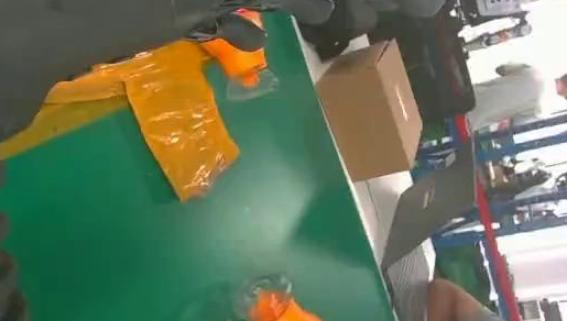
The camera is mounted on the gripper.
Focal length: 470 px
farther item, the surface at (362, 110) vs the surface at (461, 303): the surface at (461, 303)
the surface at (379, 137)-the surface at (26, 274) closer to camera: the surface at (26, 274)
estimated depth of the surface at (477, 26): 98.5 inches
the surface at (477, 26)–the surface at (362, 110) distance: 80.5 inches
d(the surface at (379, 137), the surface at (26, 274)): 24.0 inches
